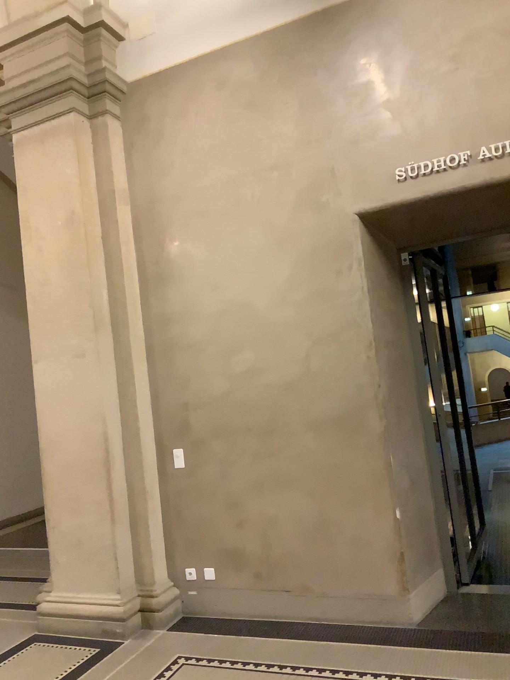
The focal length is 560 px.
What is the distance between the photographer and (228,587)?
4.15 m

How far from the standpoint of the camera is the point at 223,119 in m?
4.29

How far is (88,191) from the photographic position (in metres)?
4.46

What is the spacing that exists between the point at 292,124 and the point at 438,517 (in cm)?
308

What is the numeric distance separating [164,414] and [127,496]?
2.19ft

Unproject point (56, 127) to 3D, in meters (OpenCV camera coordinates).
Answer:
(-1.57, -1.62, 4.47)

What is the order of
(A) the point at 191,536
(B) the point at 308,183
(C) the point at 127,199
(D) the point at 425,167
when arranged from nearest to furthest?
1. (D) the point at 425,167
2. (B) the point at 308,183
3. (A) the point at 191,536
4. (C) the point at 127,199

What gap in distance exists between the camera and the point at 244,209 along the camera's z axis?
13.8 ft

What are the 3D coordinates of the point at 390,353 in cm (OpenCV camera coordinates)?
(96, 14, 395)

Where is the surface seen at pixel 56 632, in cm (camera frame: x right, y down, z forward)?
(-143, 217, 409)

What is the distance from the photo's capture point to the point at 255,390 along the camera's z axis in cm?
412

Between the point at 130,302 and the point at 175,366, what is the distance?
2.09 ft

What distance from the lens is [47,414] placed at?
173 inches

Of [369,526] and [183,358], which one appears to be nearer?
[369,526]

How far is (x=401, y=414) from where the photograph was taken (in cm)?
400

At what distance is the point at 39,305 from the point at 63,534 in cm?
177

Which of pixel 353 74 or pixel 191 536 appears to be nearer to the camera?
pixel 353 74

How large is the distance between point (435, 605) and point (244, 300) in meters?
2.53

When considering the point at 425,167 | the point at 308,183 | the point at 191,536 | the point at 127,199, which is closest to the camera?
the point at 425,167

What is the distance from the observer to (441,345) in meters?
4.41

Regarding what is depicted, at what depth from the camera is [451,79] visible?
363 centimetres

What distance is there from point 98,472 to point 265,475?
4.14 ft
